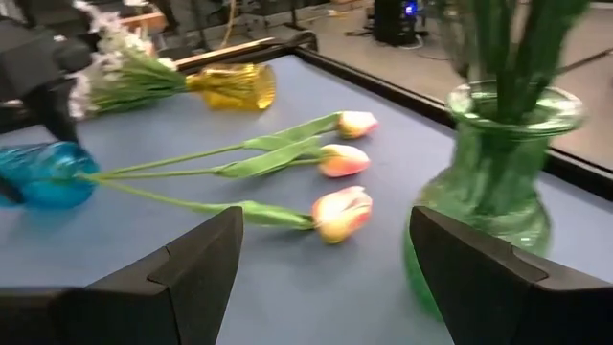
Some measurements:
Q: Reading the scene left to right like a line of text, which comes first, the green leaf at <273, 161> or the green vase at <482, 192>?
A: the green leaf
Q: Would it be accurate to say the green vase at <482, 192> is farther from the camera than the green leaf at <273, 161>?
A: no
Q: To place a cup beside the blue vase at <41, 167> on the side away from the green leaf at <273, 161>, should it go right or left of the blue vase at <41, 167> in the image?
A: left
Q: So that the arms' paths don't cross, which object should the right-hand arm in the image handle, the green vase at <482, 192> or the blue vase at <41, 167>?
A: the green vase
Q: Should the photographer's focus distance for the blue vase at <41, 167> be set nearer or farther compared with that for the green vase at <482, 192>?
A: farther
